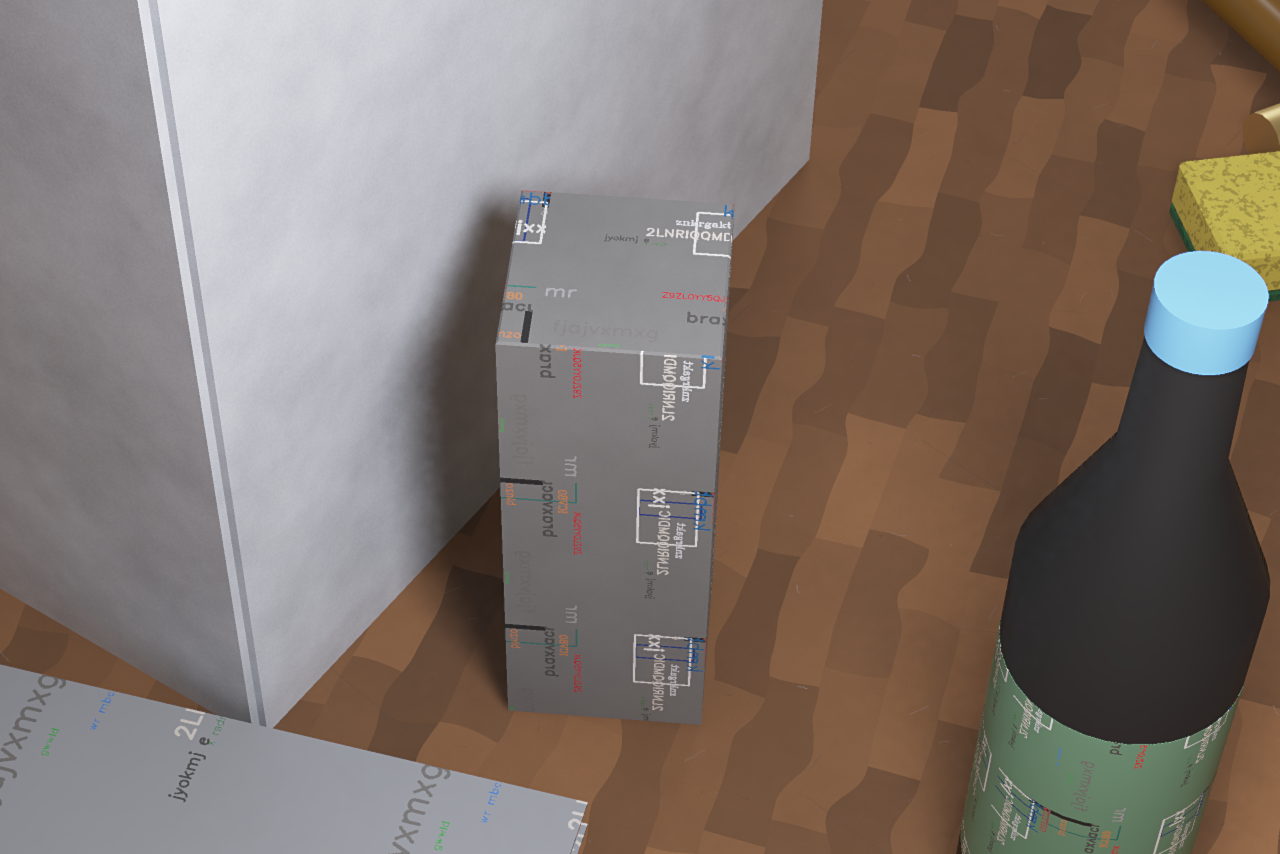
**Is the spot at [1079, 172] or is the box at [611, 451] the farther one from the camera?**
spot at [1079, 172]

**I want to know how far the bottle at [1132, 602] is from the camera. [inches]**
28.6

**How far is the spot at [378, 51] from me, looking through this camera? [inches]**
31.7

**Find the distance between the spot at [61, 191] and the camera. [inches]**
30.6

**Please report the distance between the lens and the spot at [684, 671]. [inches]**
36.3

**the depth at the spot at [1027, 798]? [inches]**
31.4

